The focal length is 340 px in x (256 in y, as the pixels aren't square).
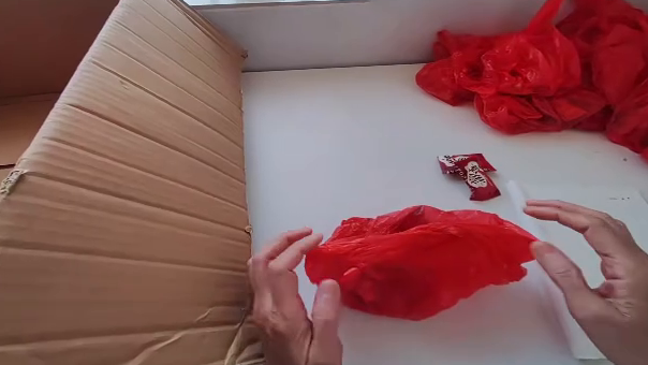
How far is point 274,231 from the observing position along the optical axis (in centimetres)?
86.4

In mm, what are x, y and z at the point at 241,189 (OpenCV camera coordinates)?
(-88, 8, 371)

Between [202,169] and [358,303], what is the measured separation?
0.717ft

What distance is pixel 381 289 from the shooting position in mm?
335

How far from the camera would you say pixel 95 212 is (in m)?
0.215

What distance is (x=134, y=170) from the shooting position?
0.812ft

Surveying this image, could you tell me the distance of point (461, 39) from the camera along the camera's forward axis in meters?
0.515

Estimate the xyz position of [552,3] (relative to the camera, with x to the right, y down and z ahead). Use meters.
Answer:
(0.289, -0.294, 0.367)

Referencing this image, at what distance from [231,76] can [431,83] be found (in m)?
0.310

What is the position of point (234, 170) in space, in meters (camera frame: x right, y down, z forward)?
(-0.098, -0.019, 0.378)

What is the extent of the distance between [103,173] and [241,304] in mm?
169

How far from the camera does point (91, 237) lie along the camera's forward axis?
0.209 metres

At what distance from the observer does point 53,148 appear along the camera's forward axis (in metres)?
0.199

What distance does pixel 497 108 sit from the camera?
1.467 ft

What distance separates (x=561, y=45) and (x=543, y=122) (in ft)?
0.464

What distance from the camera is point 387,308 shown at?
1.105ft
